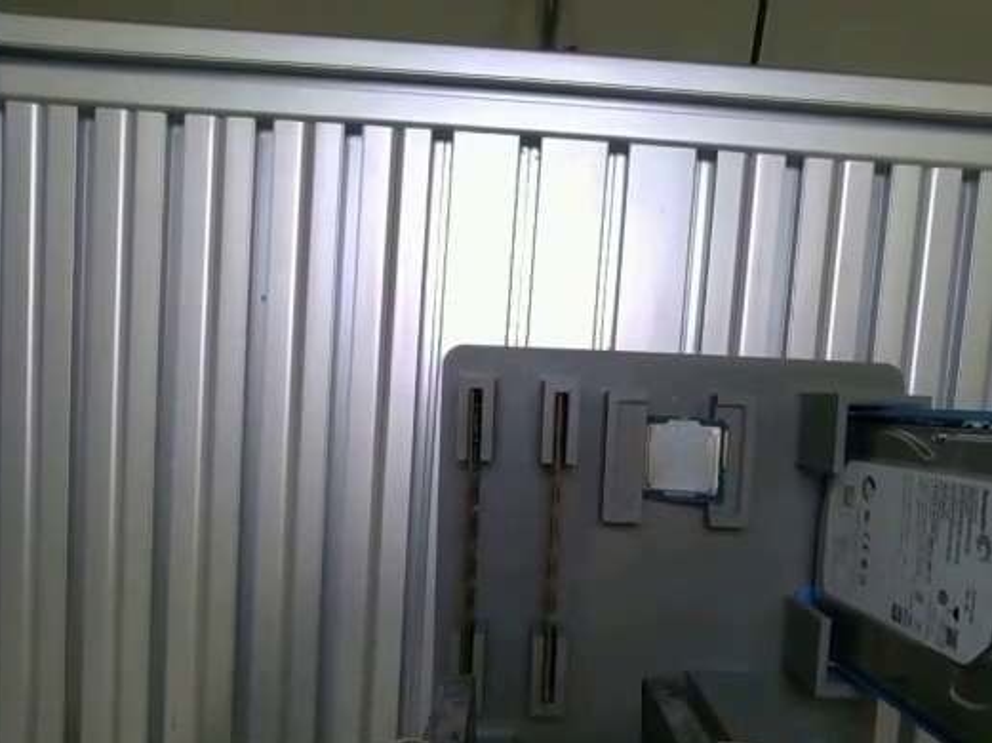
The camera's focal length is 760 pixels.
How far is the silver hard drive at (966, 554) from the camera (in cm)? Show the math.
Physical span ≈ 10.1 cm
Edge pixels: (947, 740), (979, 427)
Span in pixels = √((979 - 947)² + (740 - 427)²) = 315 px
Depth = focal length · physical span / span in pixels = 760 · 10.1 / 315 = 24.4 cm
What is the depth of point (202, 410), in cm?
33.9
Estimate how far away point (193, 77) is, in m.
0.33
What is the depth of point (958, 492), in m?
0.24
